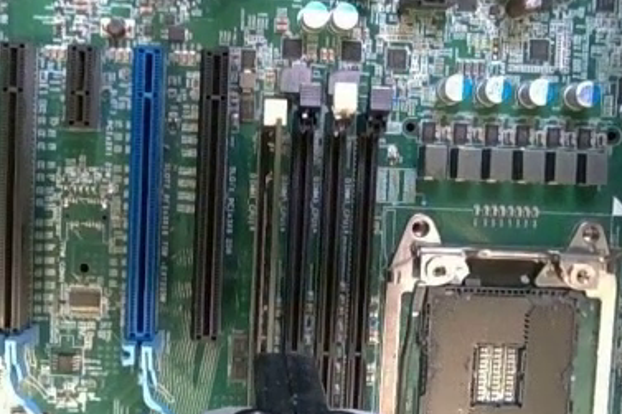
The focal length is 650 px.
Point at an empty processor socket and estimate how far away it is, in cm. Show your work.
Position in the image: (504, 358)
Edges: (421, 360), (570, 375)
Span in pixels = sqrt((570 - 421)**2 + (375 - 360)**2) = 150 px
Real span ~ 5.1 cm
Distance = focal length * real span / span in pixels = 650 * 5.1 / 150 = 22.1 cm
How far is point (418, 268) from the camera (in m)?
0.209
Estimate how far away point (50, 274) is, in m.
0.211
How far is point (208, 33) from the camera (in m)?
0.207
